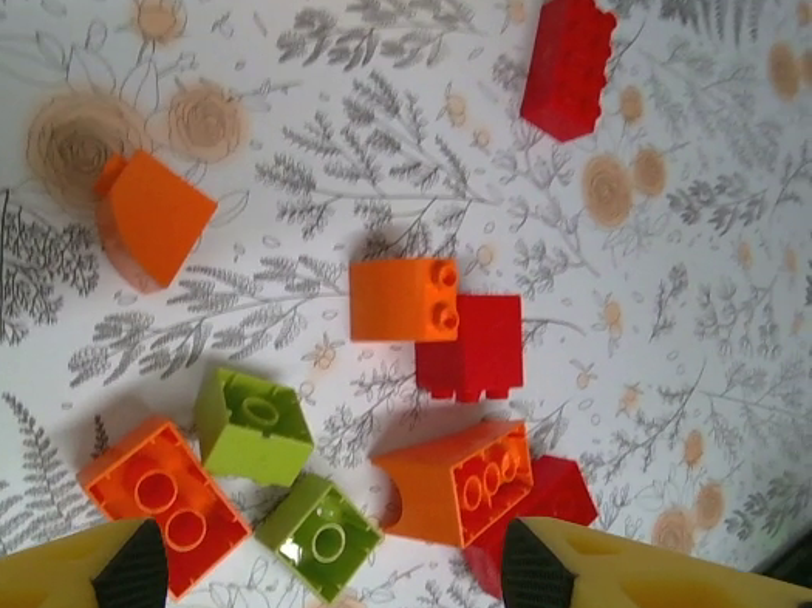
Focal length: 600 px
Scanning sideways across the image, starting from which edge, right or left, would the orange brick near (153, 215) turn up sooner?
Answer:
left
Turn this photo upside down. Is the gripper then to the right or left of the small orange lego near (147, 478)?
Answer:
left
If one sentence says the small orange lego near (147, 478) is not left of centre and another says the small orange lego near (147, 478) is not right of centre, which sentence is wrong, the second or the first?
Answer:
the first
